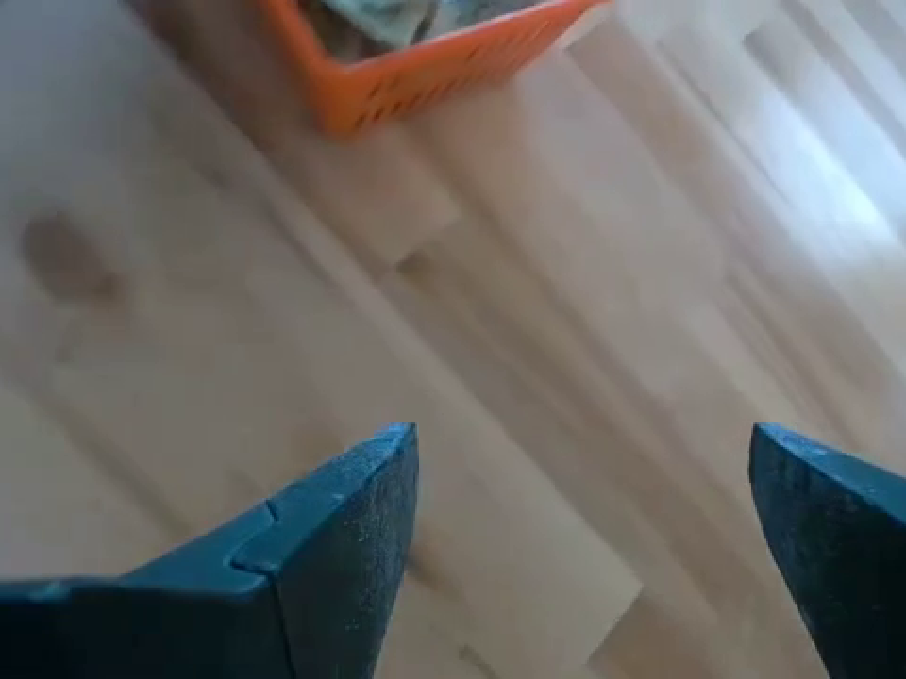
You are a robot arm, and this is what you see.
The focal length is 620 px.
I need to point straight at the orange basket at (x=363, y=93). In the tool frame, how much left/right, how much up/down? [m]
0.060 left, 0.061 up
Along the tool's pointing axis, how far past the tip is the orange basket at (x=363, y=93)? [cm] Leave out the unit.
9.6
